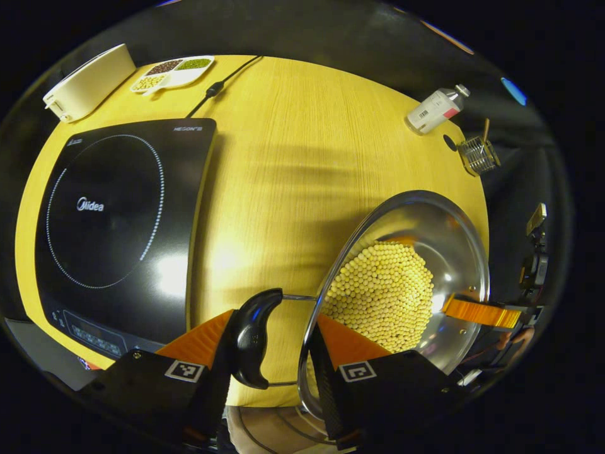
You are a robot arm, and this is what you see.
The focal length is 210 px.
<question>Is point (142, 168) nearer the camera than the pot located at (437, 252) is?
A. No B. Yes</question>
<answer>B.</answer>
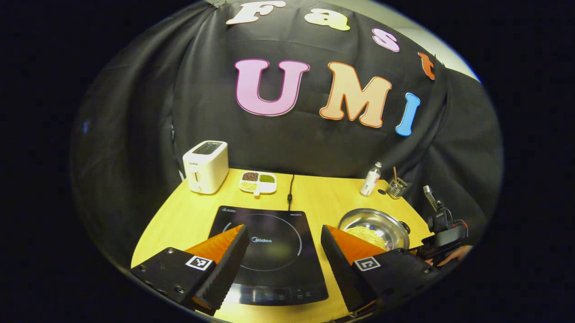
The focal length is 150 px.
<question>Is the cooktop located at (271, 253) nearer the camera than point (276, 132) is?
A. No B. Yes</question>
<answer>B.</answer>
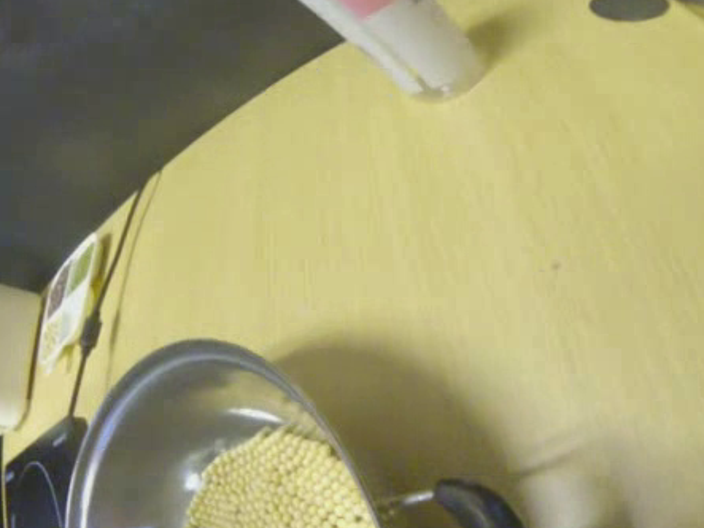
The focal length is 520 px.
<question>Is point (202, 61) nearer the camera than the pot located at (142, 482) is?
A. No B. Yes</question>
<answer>A.</answer>
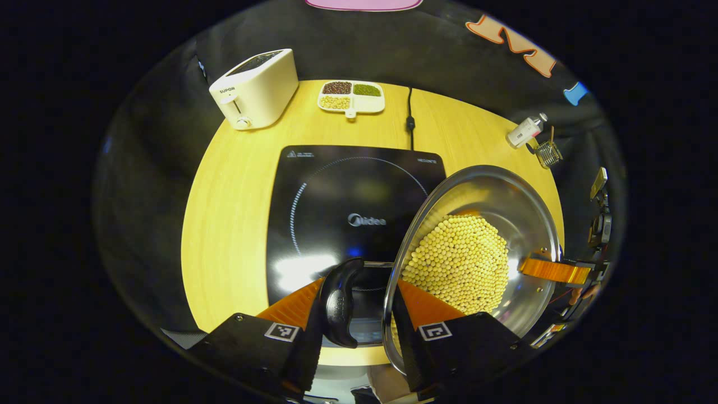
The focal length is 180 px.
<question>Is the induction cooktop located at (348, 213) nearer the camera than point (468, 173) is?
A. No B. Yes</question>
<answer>A.</answer>
